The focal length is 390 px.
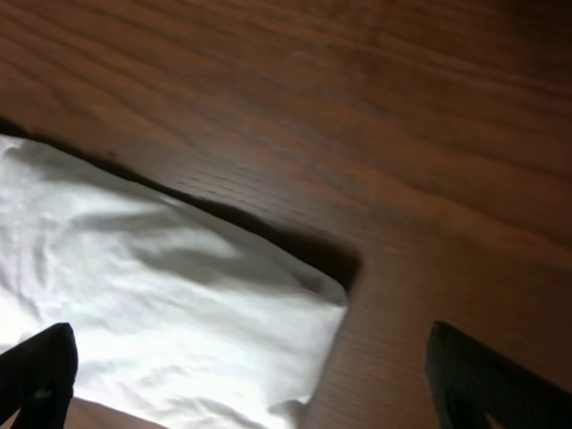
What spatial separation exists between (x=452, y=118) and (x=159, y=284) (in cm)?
18.7

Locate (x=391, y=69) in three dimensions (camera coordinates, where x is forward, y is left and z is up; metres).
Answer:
(0.202, -0.053, 0.074)

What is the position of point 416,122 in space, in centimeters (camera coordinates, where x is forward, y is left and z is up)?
(20.8, -6.7, 4.8)

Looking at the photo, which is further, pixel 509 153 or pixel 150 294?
pixel 150 294

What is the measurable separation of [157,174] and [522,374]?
210 mm

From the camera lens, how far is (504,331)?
0.764 ft

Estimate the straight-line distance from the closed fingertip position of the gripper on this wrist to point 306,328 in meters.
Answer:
0.14

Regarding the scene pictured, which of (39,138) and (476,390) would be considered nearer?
(476,390)

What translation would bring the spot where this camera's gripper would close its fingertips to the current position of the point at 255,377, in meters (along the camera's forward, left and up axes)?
(0.151, 0.010, -0.069)

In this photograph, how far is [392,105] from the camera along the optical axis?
20.7 cm

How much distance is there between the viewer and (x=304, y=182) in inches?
8.85

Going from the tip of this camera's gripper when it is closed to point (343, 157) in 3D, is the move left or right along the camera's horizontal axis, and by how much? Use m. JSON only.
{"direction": "right", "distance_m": 0.041}

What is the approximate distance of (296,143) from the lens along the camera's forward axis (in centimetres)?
21.9

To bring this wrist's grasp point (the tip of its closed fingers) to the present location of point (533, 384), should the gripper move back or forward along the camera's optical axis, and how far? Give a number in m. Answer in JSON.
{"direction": "back", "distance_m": 0.024}

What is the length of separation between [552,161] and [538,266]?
5.7 cm

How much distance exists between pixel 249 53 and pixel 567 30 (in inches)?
5.88

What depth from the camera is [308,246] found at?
235 mm

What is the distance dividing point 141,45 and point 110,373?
22.4 cm

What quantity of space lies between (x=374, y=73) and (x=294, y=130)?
0.05 meters

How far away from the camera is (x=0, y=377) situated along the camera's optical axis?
0.216ft

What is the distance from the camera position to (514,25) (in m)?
0.19

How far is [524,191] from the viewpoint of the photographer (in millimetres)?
210

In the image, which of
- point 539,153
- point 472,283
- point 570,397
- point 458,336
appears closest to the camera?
point 570,397

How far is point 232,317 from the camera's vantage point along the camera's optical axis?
231 mm

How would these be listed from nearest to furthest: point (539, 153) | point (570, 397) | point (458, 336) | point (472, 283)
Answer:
point (570, 397), point (458, 336), point (539, 153), point (472, 283)

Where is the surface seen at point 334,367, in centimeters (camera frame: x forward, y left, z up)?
(25.6, -3.1, -10.0)

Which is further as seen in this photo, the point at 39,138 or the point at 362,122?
the point at 39,138
